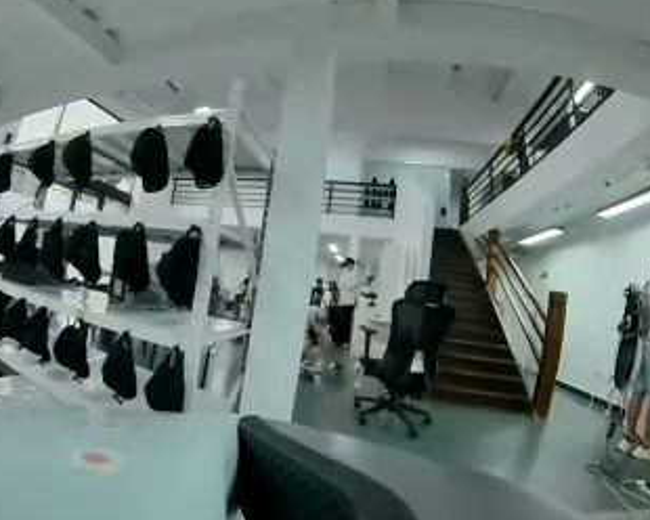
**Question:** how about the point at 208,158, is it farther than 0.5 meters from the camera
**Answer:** yes

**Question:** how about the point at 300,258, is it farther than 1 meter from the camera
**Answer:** yes

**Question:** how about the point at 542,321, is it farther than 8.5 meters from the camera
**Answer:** no

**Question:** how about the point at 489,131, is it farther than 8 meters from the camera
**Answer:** no

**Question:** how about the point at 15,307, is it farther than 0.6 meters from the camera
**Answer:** yes

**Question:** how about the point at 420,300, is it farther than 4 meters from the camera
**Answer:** no

